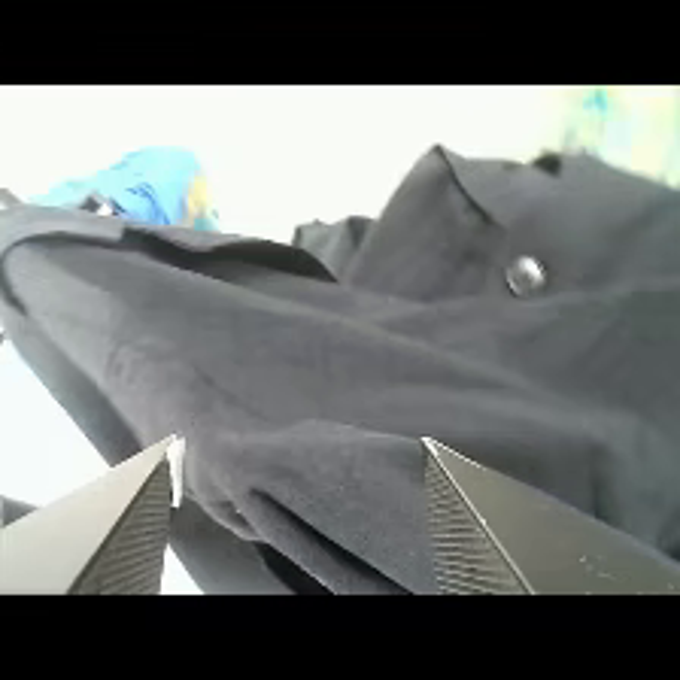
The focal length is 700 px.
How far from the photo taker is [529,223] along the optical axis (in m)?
0.46

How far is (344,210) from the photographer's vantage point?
0.68 meters

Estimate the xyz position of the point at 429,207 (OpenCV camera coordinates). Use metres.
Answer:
(0.100, -0.127, 0.519)

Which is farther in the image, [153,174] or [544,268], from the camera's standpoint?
[153,174]

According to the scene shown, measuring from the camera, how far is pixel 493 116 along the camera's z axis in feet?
1.96

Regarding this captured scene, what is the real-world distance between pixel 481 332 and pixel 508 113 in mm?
259

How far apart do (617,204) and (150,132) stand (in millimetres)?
778

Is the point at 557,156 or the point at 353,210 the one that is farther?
the point at 353,210

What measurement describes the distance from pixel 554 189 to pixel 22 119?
0.94 meters

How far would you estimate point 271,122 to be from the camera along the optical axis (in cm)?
83.0

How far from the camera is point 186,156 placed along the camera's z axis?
0.93 m

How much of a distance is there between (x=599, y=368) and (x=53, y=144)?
3.347 feet

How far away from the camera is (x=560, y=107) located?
551mm

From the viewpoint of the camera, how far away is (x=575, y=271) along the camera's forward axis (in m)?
0.43

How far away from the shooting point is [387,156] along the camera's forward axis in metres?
0.67

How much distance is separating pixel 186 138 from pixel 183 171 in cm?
7.4

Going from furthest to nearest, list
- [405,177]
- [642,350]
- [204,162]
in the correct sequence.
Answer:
[204,162] → [405,177] → [642,350]

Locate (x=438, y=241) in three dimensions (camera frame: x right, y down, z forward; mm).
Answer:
(104, -99, 506)

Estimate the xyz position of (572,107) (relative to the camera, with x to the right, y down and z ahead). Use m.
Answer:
(0.215, -0.210, 0.542)

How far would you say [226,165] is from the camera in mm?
858

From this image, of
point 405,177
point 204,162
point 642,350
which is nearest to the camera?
point 642,350

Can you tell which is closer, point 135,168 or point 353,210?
point 353,210

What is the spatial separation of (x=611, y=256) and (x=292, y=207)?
1.249 feet
